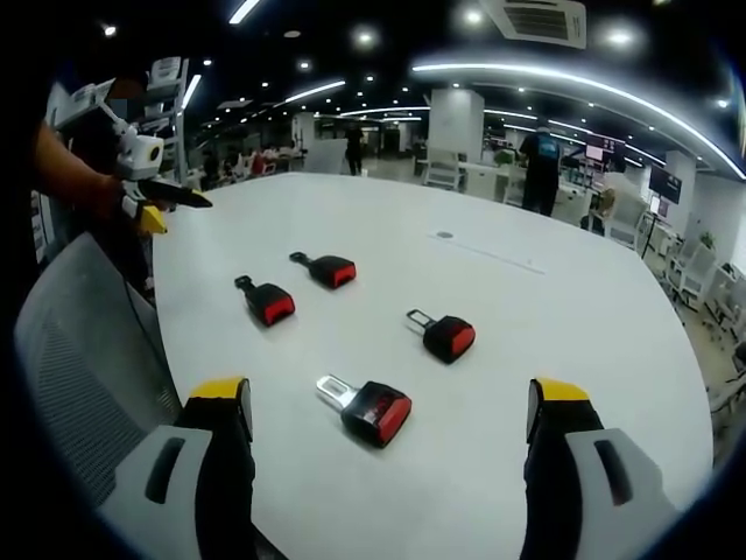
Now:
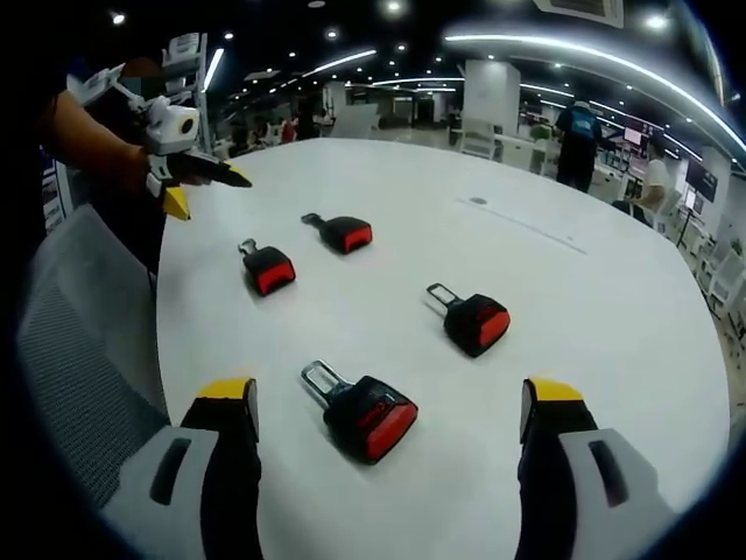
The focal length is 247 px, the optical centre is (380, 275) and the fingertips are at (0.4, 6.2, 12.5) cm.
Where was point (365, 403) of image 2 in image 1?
[371, 400]
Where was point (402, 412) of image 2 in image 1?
[401, 404]
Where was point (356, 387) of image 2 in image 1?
[362, 391]
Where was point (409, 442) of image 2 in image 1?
[407, 430]
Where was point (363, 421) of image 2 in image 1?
[371, 413]
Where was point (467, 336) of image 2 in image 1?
[443, 348]
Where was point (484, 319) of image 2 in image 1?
[454, 334]
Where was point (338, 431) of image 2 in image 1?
[354, 423]
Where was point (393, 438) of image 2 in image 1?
[396, 425]
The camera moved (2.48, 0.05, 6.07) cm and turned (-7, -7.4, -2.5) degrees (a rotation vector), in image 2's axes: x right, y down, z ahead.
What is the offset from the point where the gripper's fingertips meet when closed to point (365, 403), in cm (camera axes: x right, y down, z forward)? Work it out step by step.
Same point in image 1: (371, 400)
Lens distortion: small
With the camera's turn undone = (371, 400) rotated by (7, 7.4, 2.5) degrees = (398, 365)
Parallax in y = 365 − 403 = -38 px
Pixels from centre = 365 − 275 = 90 px
Depth = (focal length × move down − pixels from centre × move ahead) / parallax = (247 × 0.05 − 90 × 6.07) / (-38) = (12.35 − 546.3) / (-38) = -533.95 / (-38) = 14.1 cm
Right of the camera ≈ -1.0 cm
Down from the camera ≈ 8.0 cm
Offset = (right, down, depth) − fingertips = (-1.0, 8.0, 14.1) − (0.4, 6.2, 12.5) = (-1.4, 1.8, 1.6) cm
If I closed now, would that point be between the fingertips? no
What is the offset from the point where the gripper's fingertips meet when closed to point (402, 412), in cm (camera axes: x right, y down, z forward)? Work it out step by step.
Same point in image 1: (401, 404)
Lens distortion: large, but it has little effect on this depth
With the camera's turn undone = (401, 404) rotated by (7, 7.4, 2.5) degrees = (427, 371)
Parallax in y = 371 − 412 = -41 px
Pixels from centre = 371 − 275 = 96 px
Depth = (focal length × move down − pixels from centre × move ahead) / parallax = (247 × 0.05 − 96 × 6.07) / (-41) = (12.35 − 582.72) / (-41) = -570.37 / (-41) = 13.9 cm
Right of the camera ≈ 1.4 cm
Down from the camera ≈ 8.7 cm
Offset = (right, down, depth) − fingertips = (1.4, 8.7, 13.9) − (0.4, 6.2, 12.5) = (1.0, 2.5, 1.4) cm
If I closed now, would that point be between the fingertips? no
